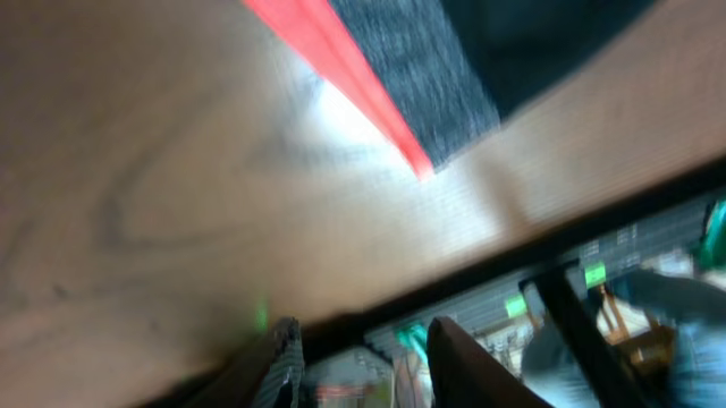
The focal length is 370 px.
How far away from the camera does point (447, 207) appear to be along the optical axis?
0.23m

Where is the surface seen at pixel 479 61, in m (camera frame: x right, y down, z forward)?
(0.051, -0.065, 0.166)

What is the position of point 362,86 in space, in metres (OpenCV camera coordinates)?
(-0.001, -0.053, 0.165)

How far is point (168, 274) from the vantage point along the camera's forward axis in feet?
0.76

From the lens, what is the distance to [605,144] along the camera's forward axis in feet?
0.70

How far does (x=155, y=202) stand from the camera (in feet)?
0.63

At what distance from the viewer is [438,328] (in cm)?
8.4

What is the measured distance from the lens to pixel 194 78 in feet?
0.50

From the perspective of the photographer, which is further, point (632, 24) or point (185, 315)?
point (185, 315)

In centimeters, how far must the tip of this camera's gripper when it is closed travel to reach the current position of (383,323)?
21.5

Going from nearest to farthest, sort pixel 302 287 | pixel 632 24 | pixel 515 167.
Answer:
pixel 632 24, pixel 515 167, pixel 302 287

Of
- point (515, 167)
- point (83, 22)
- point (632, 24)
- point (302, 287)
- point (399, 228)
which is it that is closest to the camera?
point (83, 22)

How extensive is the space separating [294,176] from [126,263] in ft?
0.40

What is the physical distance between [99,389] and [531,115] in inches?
16.15

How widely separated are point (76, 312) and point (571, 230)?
1.134ft

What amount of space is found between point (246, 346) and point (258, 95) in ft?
0.77

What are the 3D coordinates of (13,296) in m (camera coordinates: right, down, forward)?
(-0.217, 0.056, 0.225)

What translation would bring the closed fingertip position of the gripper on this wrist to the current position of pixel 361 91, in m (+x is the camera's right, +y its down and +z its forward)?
(-0.001, -0.085, 0.071)

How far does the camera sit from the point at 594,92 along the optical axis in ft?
0.61

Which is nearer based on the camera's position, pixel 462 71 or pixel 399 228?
pixel 462 71

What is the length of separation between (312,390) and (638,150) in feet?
1.01

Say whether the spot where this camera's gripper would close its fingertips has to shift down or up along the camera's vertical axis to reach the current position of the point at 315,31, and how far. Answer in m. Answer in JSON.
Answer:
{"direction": "up", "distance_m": 0.103}

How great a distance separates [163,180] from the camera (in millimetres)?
184

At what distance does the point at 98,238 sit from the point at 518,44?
0.783ft

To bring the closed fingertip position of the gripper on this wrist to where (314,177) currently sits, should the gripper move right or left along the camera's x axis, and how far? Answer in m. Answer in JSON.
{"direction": "left", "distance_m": 0.026}

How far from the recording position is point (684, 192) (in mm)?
240
